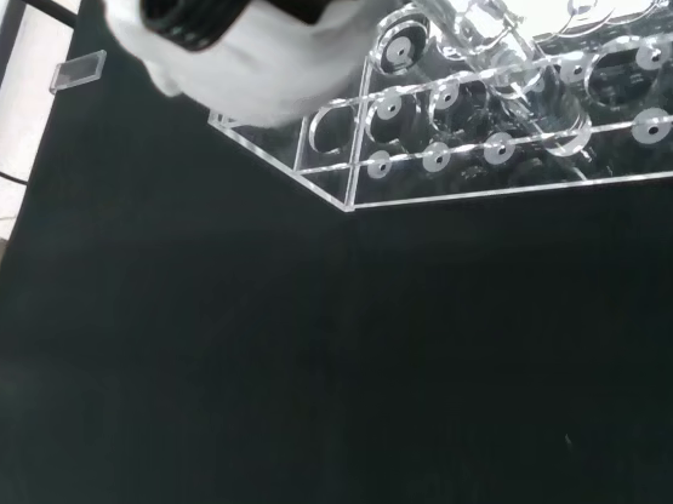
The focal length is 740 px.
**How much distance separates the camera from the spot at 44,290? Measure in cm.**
37.8 cm

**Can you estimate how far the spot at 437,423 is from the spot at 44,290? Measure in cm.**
23.5 cm

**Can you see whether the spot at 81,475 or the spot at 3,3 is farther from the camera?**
the spot at 3,3

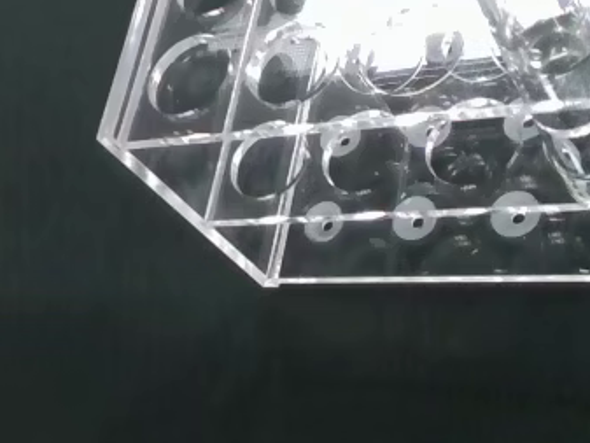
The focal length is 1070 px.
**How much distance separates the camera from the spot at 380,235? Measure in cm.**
26.0 cm

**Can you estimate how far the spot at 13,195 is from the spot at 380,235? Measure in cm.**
12.9 cm

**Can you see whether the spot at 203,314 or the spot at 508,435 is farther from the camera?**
the spot at 203,314

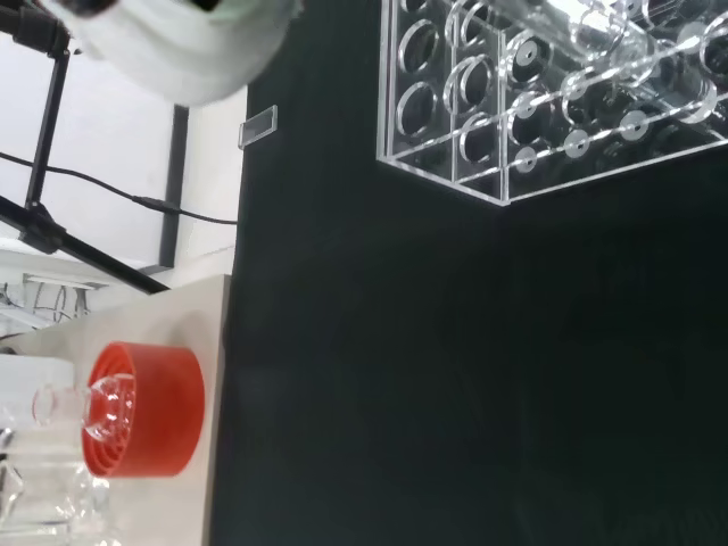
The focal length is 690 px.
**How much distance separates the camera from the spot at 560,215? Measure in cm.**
27.7 cm

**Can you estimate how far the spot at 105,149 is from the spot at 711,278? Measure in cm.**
217.2 cm

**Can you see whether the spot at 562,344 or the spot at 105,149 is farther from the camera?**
the spot at 105,149

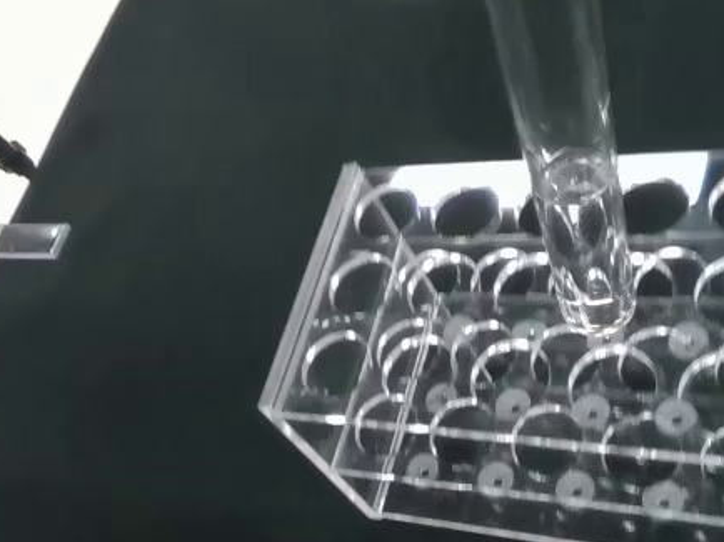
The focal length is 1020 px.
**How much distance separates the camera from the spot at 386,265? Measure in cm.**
28.8 cm

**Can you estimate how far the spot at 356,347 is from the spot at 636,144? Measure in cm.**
13.9 cm

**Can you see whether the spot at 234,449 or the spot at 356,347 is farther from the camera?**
the spot at 234,449

